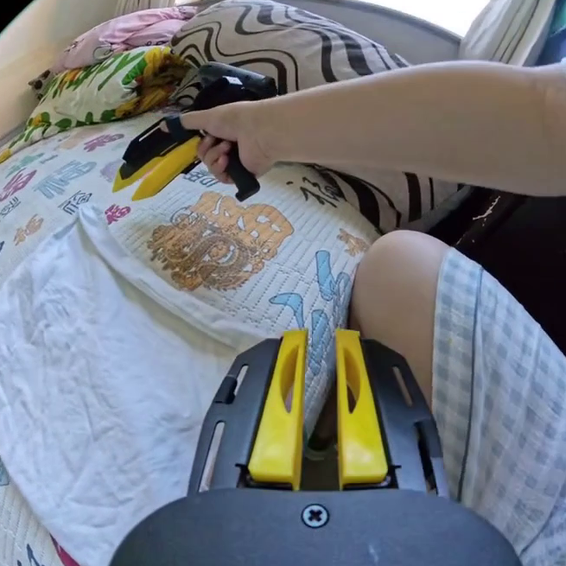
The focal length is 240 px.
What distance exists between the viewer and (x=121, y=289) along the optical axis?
11.02 inches

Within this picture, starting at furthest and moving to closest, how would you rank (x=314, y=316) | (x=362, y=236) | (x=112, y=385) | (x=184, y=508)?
1. (x=362, y=236)
2. (x=314, y=316)
3. (x=112, y=385)
4. (x=184, y=508)

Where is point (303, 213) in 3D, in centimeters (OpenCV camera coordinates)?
(3.6, -12.9, 44.3)

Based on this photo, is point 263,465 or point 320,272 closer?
point 263,465

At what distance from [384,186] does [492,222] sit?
21.0 centimetres

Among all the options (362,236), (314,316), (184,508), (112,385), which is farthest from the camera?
(362,236)

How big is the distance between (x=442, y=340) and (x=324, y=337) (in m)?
0.14

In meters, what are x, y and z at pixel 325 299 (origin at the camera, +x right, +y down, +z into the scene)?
(0.057, 0.021, 0.323)

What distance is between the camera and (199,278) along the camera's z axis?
12.07 inches

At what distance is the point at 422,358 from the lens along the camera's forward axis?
0.694 ft

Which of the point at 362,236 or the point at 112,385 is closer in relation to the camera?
the point at 112,385

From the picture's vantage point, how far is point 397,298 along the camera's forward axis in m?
0.26

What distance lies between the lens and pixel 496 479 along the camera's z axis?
0.10m

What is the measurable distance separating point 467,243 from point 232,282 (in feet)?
1.33

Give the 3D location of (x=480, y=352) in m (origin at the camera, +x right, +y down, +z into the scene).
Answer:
(0.179, 0.058, 0.166)

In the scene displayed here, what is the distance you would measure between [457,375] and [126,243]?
454 millimetres

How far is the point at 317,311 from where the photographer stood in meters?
0.31

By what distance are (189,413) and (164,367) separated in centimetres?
5.5

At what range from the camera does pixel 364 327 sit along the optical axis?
11.74 inches

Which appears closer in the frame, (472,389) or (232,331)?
(472,389)

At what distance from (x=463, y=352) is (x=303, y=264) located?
23.5 centimetres

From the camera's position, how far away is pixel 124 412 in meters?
0.19

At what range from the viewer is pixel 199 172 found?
502mm
